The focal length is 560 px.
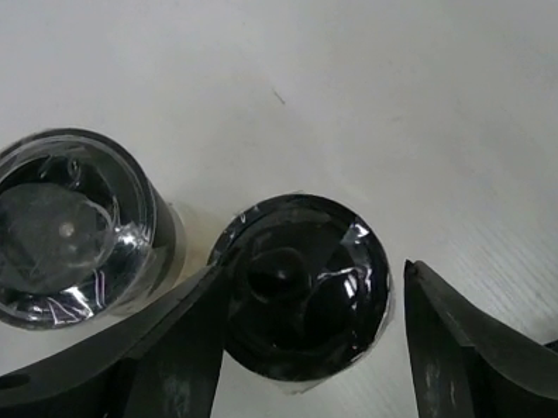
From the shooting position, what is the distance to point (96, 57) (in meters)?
0.335

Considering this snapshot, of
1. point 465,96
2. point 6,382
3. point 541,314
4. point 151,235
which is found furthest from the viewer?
point 465,96

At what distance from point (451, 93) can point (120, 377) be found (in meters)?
0.260

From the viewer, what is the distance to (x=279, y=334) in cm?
17.3

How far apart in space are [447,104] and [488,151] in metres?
0.034

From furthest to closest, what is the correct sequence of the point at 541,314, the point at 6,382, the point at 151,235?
the point at 541,314 > the point at 151,235 > the point at 6,382

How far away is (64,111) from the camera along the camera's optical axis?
1.083 ft

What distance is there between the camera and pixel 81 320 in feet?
0.550

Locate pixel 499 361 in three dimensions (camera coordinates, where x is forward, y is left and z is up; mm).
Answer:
(79, -32, -22)

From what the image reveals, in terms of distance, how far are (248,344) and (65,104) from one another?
0.217 m

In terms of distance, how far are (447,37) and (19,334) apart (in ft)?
0.925

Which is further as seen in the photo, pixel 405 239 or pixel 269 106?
pixel 269 106

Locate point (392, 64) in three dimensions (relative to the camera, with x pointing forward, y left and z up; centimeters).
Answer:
(30.6, -6.4, 8.1)

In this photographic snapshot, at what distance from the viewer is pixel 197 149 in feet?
1.025

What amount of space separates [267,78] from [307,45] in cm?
3.0

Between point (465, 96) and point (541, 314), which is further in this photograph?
point (465, 96)

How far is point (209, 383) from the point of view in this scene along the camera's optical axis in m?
0.132

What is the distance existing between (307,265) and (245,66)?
0.590 feet

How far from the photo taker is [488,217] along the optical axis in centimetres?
28.0

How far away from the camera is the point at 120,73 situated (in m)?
0.330

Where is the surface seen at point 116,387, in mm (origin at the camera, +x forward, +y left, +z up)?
(80, 23, -25)

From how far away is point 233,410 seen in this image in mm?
280

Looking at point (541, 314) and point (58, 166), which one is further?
point (541, 314)
